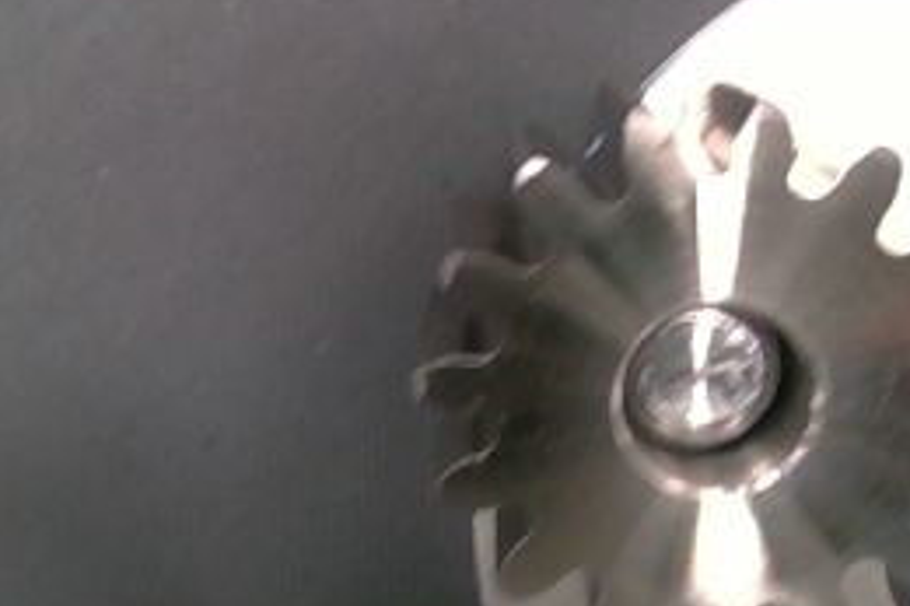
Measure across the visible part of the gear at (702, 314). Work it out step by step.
Physical size ~ 4.1 cm
Opposite edges: (652, 113), (774, 599)
Size in pixels = sqrt((774 - 652)**2 + (599 - 113)**2) = 501 px
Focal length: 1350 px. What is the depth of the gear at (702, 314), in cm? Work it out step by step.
Depth = focal length * physical size / size in pixels = 1350 * 4.1 / 501 = 11.0 cm
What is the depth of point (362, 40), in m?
0.142
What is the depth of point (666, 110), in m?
0.135
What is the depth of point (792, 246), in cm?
10.5
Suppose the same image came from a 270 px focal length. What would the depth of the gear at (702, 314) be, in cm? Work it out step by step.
Depth = focal length * physical size / size in pixels = 270 * 4.1 / 501 = 2.2 cm
